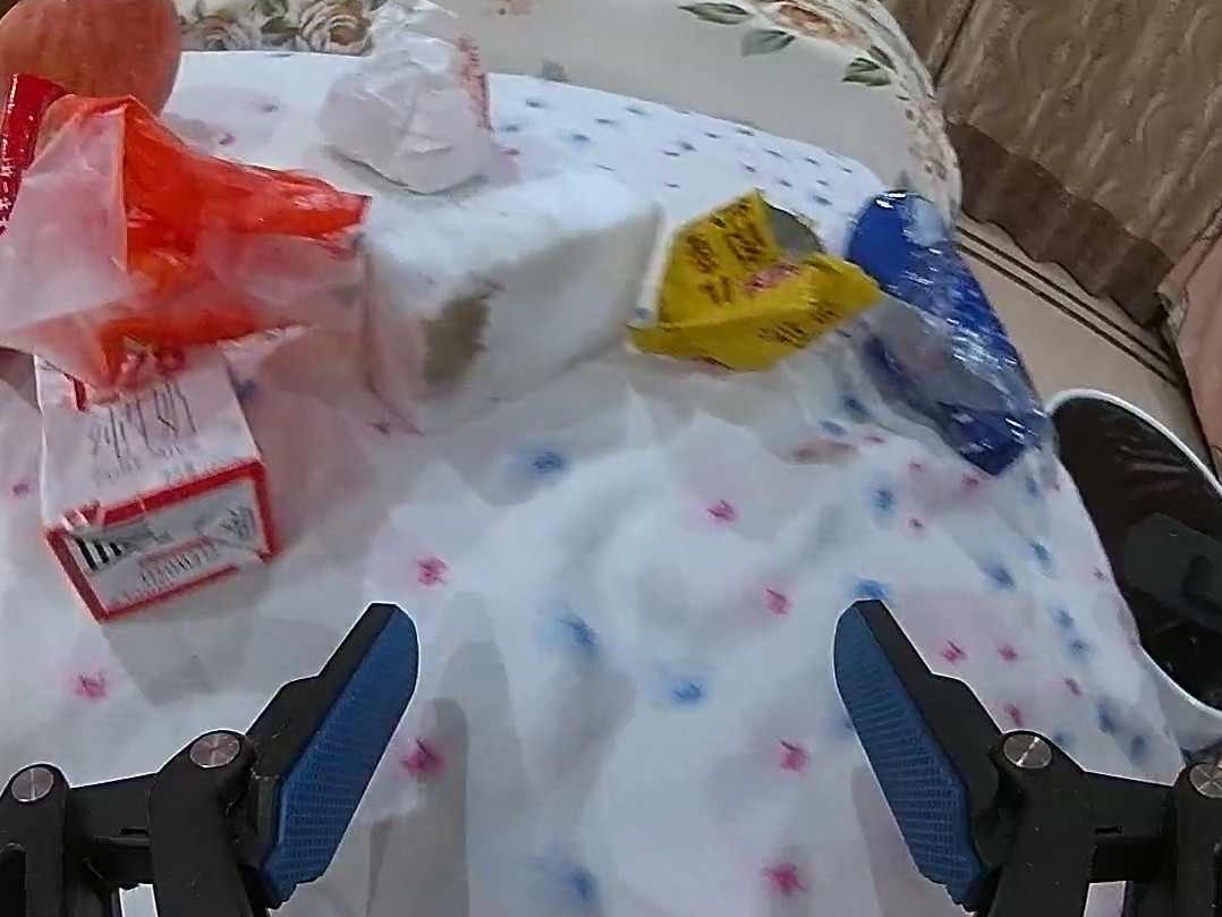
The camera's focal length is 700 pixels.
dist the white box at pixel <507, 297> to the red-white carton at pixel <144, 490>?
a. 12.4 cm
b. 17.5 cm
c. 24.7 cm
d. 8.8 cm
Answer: d.
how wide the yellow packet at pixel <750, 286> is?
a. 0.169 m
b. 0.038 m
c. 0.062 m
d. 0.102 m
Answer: c.
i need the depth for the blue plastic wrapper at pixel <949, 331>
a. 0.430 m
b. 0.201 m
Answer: b.
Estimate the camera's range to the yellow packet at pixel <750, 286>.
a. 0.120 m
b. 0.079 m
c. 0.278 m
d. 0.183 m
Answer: d.
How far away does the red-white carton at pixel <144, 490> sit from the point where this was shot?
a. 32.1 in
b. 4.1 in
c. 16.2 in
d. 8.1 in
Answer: b.
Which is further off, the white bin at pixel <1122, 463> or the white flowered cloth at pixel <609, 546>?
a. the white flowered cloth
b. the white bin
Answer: b.
